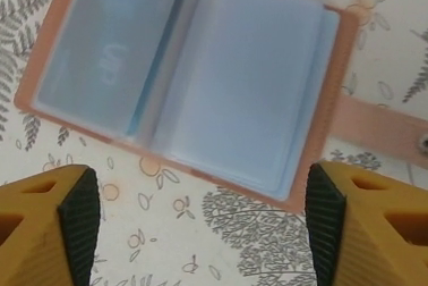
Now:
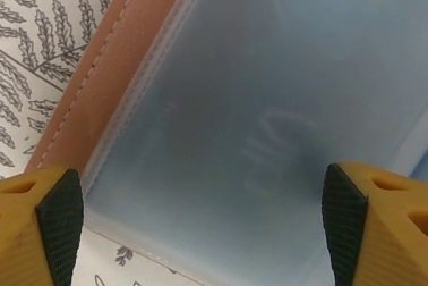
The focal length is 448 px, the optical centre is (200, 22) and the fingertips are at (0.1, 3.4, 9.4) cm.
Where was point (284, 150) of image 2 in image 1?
[115, 61]
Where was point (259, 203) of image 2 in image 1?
[109, 87]
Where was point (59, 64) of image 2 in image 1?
[28, 51]
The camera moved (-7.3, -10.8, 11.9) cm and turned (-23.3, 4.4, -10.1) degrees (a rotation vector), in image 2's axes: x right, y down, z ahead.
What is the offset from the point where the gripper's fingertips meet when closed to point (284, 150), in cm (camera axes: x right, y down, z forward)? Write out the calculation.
Same point in image 1: (115, 61)
Lens distortion: small
With the camera's turn undone = (115, 61) rotated by (23.3, -4.4, 10.1) degrees = (84, -147)
Parallax in y = -147 - 150 = -297 px
Pixels from centre = -147 - 22 = -169 px
Depth = (focal length * move down - pixels from centre * move ahead) / parallax = (448 * (-10.8) - (-169) * 11.9) / (-297) = (-4838.4 - (-2011.1)) / (-297) = -2827.3 / (-297) = 9.5 cm
Right of the camera = (x - centre x) * depth / focal length = (284 - 200) * 9.5 / 448 = 1.8 cm
Down from the camera = (y - centre y) * depth / focal length = (150 - 22) * 9.5 / 448 = 2.7 cm
From the fingertips = (right, down, depth) - fingertips = (1.8, 2.7, 9.5) - (0.1, 3.4, 9.4) = (1.7, -0.7, 0.1) cm
Between the fingers? yes
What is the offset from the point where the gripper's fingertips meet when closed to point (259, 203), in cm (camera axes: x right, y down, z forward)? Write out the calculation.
Same point in image 1: (109, 87)
Lens distortion: small
With the camera's turn undone = (109, 87) rotated by (23.3, -4.4, 10.1) degrees = (75, -120)
Parallax in y = -120 - 203 = -323 px
Pixels from centre = -120 - 22 = -142 px
Depth = (focal length * move down - pixels from centre * move ahead) / parallax = (448 * (-10.8) - (-142) * 11.9) / (-323) = (-4838.4 - (-1689.8)) / (-323) = -3148.6 / (-323) = 9.7 cm
Right of the camera = (x - centre x) * depth / focal length = (259 - 200) * 9.7 / 448 = 1.3 cm
Down from the camera = (y - centre y) * depth / focal length = (203 - 22) * 9.7 / 448 = 3.9 cm
From the fingertips = (right, down, depth) - fingertips = (1.3, 3.9, 9.7) - (0.1, 3.4, 9.4) = (1.2, 0.5, 0.3) cm
Between the fingers? yes
